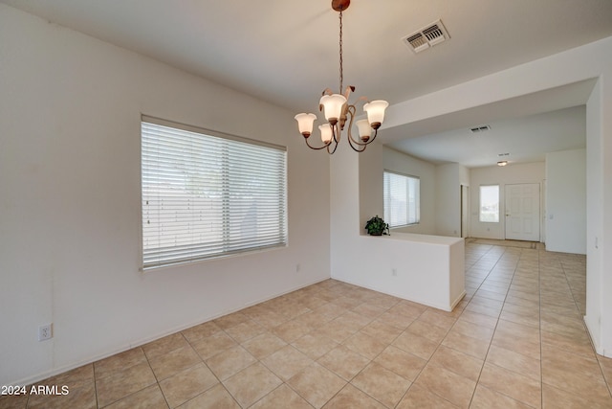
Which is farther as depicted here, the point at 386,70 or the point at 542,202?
the point at 542,202

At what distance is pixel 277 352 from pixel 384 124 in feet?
10.6

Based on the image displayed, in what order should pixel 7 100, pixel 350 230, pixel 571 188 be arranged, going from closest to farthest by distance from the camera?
1. pixel 7 100
2. pixel 350 230
3. pixel 571 188

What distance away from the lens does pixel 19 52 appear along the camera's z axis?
1813mm

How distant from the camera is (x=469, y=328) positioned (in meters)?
2.60

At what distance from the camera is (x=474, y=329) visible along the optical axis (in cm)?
256

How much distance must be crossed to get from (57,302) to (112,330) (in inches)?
19.7

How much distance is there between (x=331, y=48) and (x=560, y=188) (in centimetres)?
764

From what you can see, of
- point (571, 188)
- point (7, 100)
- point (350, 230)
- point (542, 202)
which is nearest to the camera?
point (7, 100)

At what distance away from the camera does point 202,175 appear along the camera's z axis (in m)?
2.76

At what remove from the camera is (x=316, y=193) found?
406cm

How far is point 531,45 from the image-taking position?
85.1 inches

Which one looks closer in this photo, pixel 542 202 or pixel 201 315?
pixel 201 315

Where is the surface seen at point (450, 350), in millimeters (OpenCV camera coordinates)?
(1364, 1368, 2215)

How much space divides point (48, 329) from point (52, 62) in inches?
85.5

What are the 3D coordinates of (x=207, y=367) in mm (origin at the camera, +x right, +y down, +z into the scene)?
(-848, 1392, 2016)

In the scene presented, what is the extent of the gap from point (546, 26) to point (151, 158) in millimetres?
3739

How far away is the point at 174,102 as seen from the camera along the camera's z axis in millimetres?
2553

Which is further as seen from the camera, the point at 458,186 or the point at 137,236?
the point at 458,186

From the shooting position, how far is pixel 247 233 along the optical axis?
322cm

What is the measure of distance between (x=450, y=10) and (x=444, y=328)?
2987 mm

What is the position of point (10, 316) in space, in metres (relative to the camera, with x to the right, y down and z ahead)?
(-2.21, 0.84, 1.76)

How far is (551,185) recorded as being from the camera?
6316mm
